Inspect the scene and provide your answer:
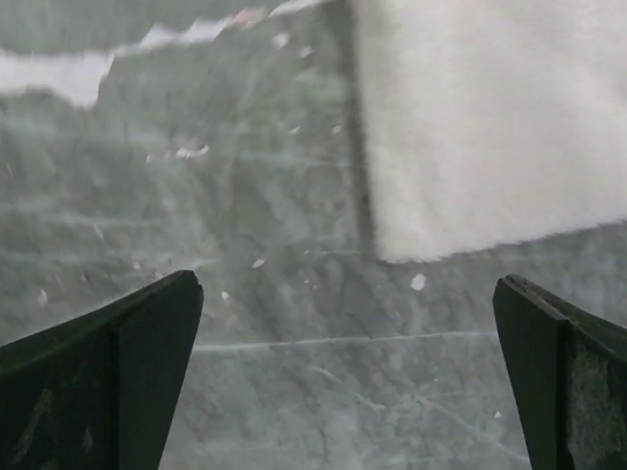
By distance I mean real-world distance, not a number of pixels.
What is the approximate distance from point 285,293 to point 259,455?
8.3cm

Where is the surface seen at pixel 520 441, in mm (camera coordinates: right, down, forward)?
(113, 113, 266)

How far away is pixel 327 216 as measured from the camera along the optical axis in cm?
19.4

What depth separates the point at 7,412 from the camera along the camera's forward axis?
7.4 centimetres

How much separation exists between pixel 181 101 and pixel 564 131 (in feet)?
0.471

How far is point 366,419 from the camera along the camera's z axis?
0.780ft

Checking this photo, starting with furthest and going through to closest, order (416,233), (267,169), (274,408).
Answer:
(274,408) → (416,233) → (267,169)

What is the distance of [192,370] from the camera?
209 mm

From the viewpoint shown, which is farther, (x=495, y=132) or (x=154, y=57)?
(x=495, y=132)

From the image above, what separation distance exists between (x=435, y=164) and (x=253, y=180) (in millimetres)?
71

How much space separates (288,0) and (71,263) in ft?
0.383

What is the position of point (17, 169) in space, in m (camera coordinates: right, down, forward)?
(-0.094, -0.021, 0.169)

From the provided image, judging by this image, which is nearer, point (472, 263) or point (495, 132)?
point (495, 132)

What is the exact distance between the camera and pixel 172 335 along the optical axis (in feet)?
0.431

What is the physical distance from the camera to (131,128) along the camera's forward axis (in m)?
0.170

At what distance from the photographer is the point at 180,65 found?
6.48 inches

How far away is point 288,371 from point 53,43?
0.147m

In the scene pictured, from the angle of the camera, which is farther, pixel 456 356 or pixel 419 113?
pixel 456 356

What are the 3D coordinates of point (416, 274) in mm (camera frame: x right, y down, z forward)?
(44, 17, 212)

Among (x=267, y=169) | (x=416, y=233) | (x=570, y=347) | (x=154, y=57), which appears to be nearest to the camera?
(x=570, y=347)

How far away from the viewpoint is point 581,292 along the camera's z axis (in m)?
0.235

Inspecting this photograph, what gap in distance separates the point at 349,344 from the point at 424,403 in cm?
5.6

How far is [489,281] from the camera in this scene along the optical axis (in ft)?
0.724
